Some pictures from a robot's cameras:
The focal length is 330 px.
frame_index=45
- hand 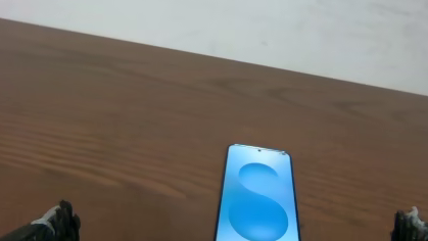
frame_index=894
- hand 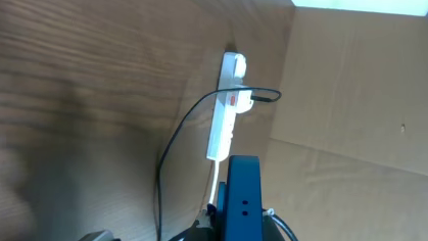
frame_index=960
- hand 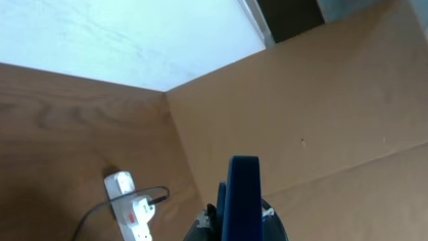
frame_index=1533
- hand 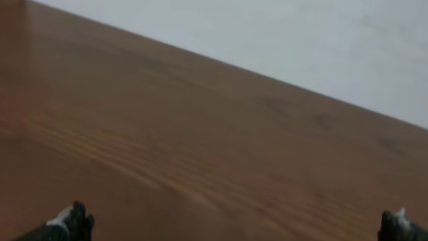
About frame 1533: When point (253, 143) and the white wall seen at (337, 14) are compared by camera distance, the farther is the white wall seen at (337, 14).
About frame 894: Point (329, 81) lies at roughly 943mm from the camera.
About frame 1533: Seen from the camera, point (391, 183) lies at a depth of 414mm.
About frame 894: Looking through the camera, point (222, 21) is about 581mm away.
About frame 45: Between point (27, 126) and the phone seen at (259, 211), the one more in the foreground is the phone seen at (259, 211).
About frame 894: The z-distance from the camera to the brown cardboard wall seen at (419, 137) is 838mm.
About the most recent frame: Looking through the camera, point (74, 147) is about 357mm away.
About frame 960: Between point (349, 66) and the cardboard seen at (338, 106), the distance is 116mm.
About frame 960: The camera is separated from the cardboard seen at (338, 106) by 924mm.
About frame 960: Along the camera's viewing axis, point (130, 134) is 804mm out.
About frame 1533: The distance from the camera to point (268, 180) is 374mm.
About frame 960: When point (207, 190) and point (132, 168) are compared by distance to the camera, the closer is point (132, 168).
